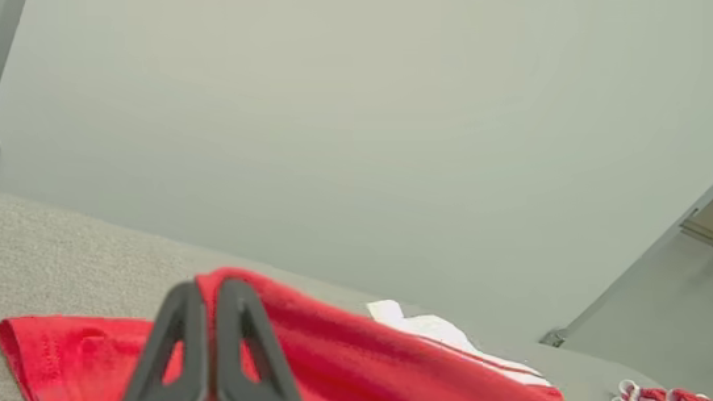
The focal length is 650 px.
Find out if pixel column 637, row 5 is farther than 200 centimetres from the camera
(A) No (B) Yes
A
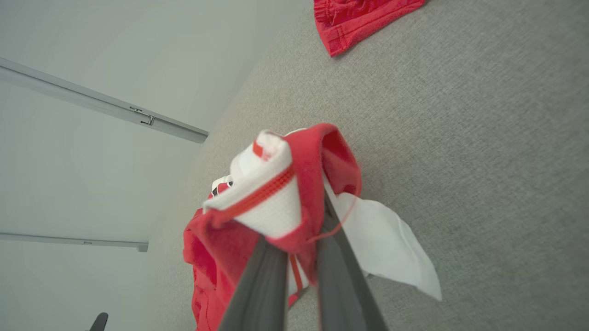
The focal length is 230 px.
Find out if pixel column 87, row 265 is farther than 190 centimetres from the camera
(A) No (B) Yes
A
